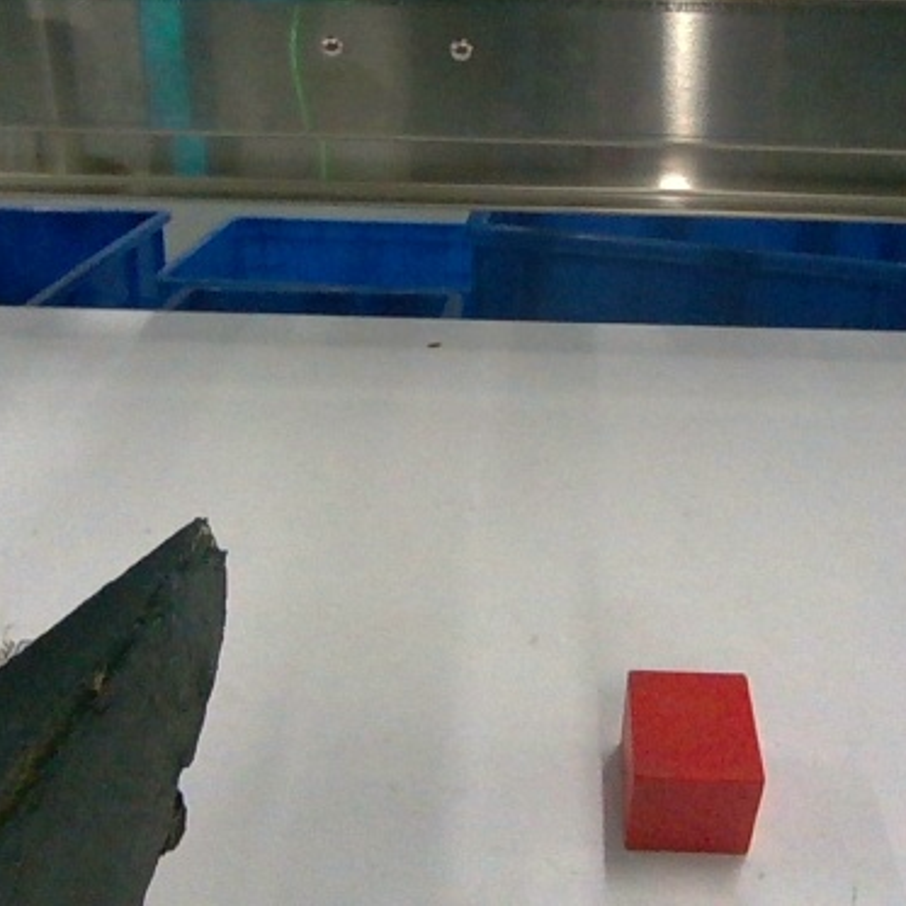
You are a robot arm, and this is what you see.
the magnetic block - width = 4cm.
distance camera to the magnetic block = 26cm.
